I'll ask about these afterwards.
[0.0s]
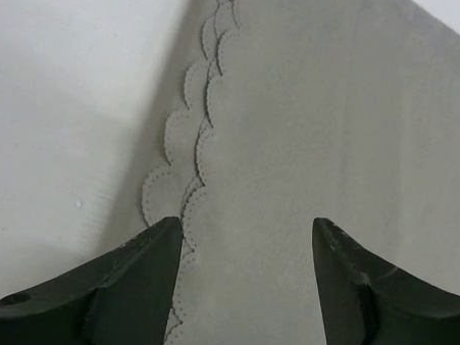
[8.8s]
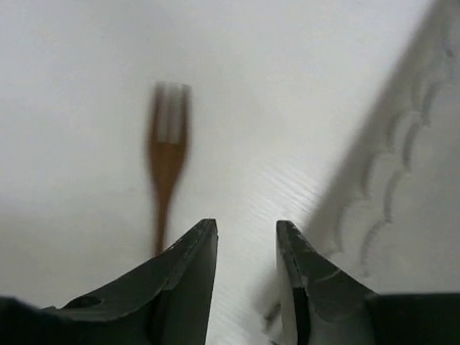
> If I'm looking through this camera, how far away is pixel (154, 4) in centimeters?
24.5 cm.
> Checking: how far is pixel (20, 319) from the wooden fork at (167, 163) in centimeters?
19.7 cm.
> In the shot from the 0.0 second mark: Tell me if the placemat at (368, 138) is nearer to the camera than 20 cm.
No.
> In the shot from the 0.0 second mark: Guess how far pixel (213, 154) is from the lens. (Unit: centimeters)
22.5 cm.
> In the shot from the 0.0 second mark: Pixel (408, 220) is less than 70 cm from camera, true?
Yes.
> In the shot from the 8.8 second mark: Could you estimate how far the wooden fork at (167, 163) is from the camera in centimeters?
23.0 cm.
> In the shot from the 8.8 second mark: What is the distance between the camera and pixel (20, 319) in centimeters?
3.5 cm.
